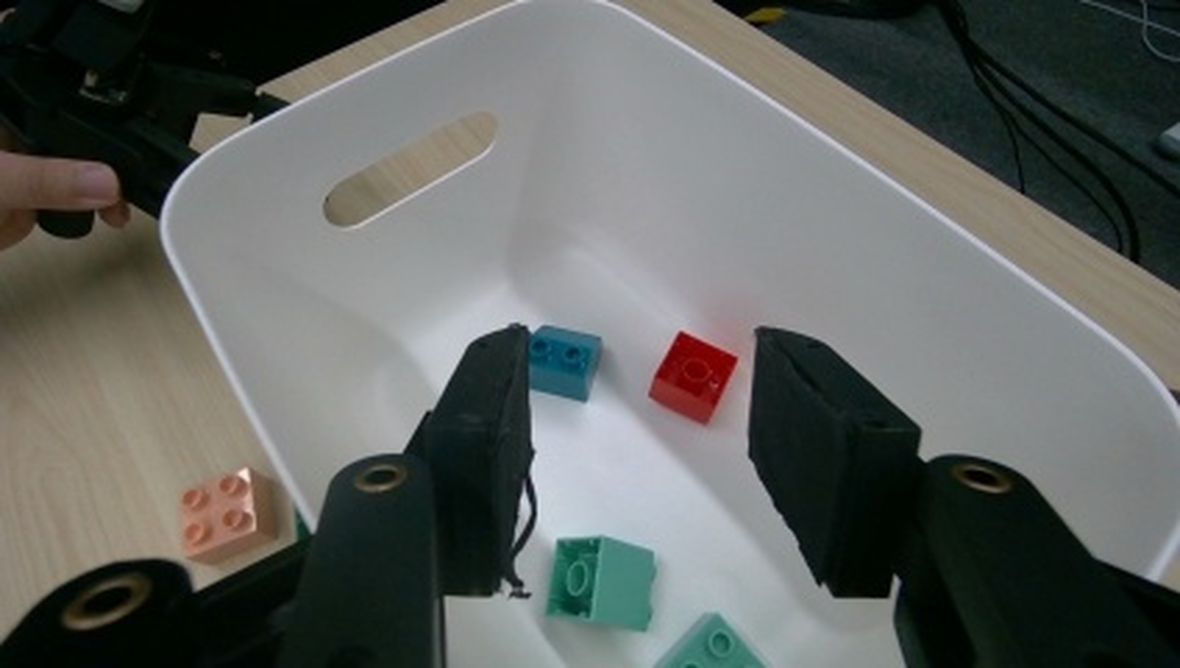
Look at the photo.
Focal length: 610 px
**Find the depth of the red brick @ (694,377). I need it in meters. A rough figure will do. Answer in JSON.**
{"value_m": 0.29}

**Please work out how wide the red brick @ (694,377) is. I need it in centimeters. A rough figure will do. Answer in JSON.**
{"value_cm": 3}

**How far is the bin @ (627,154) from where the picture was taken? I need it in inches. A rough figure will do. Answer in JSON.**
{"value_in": 11}

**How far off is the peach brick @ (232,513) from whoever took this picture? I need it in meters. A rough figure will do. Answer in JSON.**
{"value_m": 0.26}

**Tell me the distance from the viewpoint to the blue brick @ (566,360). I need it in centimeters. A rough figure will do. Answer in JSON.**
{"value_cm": 28}

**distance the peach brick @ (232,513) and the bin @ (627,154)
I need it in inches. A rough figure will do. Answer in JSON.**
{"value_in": 9}

